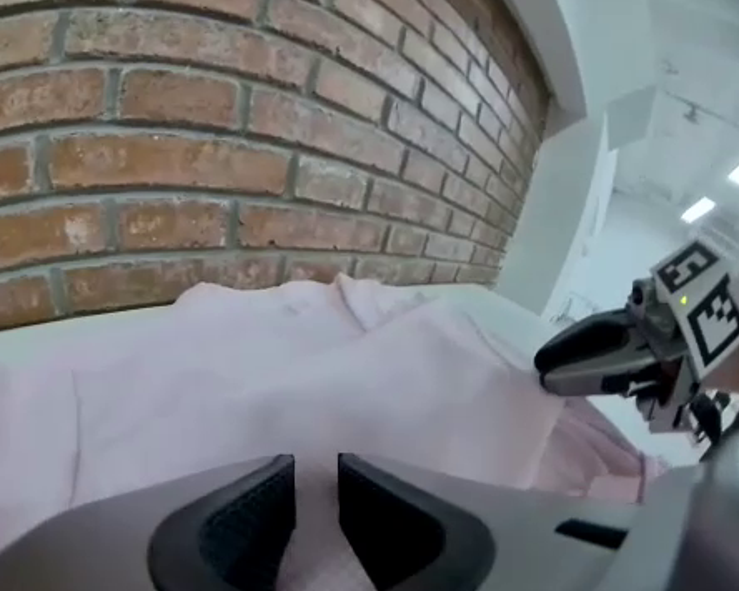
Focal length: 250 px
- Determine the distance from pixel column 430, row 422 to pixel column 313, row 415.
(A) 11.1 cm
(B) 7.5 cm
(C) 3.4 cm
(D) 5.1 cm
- B
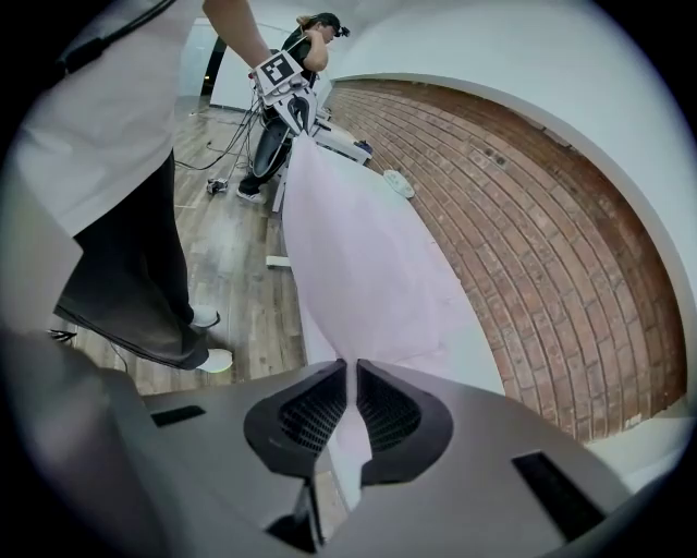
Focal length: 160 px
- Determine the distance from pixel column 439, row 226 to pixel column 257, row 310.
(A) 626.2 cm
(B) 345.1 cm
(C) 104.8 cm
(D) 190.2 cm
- C
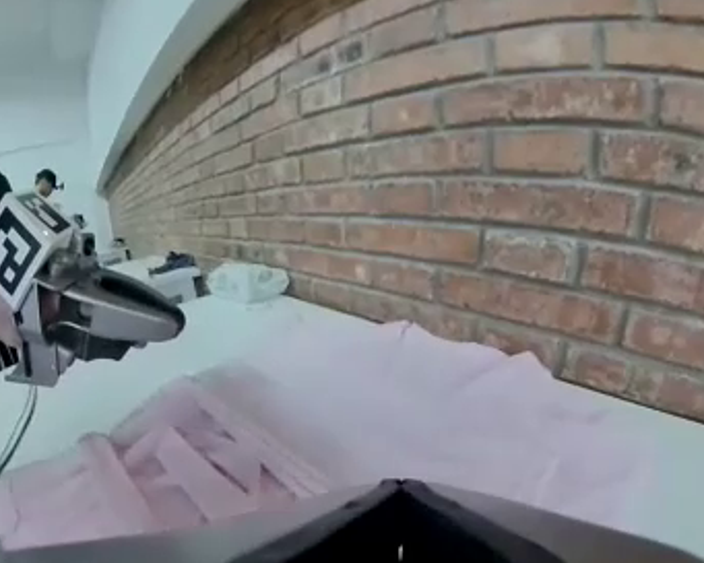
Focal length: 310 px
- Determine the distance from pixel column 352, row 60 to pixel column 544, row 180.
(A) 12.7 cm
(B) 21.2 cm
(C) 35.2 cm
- C
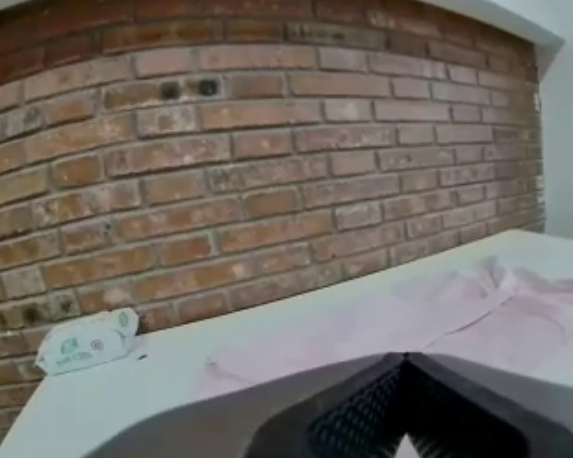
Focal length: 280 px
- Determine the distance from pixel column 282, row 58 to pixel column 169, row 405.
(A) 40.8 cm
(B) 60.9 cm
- B
